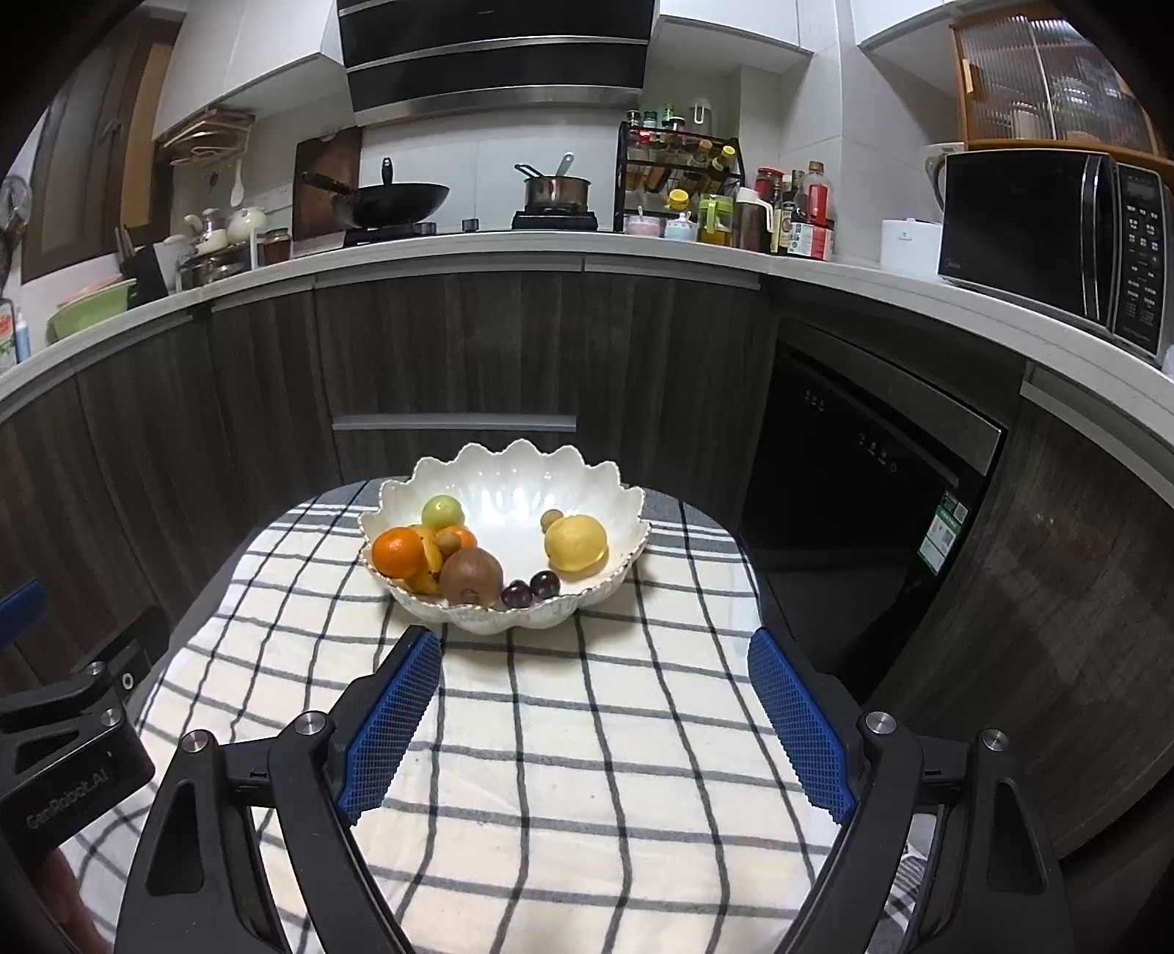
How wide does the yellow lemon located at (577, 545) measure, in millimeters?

60

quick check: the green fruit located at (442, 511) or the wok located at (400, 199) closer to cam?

green fruit

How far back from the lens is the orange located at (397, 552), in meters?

0.353

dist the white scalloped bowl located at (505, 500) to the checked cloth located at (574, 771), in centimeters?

33.5

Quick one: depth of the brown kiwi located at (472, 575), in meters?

0.371

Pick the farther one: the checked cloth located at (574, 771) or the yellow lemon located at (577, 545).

yellow lemon

